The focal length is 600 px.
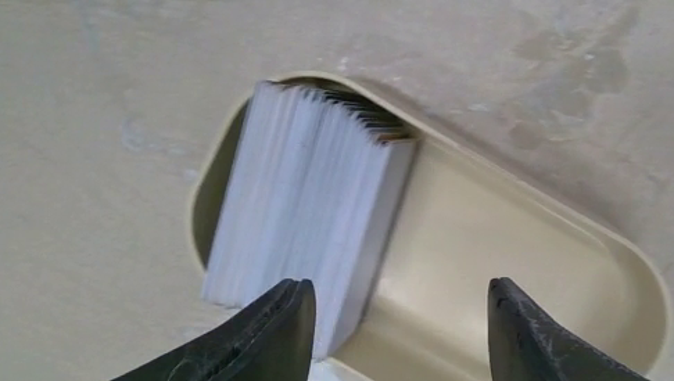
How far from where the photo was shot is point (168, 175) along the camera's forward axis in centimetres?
29.2

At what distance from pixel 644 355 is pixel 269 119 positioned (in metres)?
0.19

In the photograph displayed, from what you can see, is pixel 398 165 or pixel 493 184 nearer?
pixel 398 165

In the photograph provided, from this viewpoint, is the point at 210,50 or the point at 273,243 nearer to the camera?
the point at 273,243

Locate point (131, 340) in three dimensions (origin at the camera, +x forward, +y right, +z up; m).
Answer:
(0.310, -0.099, -0.074)

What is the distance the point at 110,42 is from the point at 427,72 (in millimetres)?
146

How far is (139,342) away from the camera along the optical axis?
309 millimetres

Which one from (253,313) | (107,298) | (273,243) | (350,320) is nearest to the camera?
(253,313)

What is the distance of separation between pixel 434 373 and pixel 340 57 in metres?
0.15

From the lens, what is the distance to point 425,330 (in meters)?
0.27

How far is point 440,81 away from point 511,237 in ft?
0.25

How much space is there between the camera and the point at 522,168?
251 mm

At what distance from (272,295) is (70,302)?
0.731 ft

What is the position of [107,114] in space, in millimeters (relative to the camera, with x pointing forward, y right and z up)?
(294, -104, 35)

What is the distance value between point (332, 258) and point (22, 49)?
0.612 ft

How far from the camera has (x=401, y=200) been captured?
0.27 m

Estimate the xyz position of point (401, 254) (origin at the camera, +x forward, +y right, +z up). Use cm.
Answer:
(26.9, 3.0, -2.9)

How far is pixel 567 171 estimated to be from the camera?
0.806 ft

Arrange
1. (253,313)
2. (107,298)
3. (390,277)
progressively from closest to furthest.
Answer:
1. (253,313)
2. (390,277)
3. (107,298)

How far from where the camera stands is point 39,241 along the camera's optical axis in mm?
314

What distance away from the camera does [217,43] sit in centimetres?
27.6

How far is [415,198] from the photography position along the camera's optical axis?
0.26m

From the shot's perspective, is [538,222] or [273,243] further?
[538,222]
